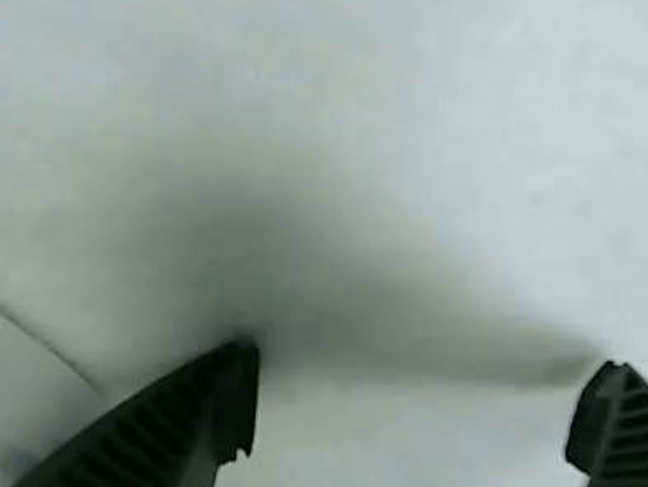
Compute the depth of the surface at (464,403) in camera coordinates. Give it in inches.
approximately 5.7 in
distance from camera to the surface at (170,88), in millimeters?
approximately 94 mm
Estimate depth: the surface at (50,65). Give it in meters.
approximately 0.090 m
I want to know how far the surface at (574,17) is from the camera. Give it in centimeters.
approximately 8.9 cm
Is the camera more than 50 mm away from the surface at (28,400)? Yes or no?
yes
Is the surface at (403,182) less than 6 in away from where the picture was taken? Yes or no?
yes
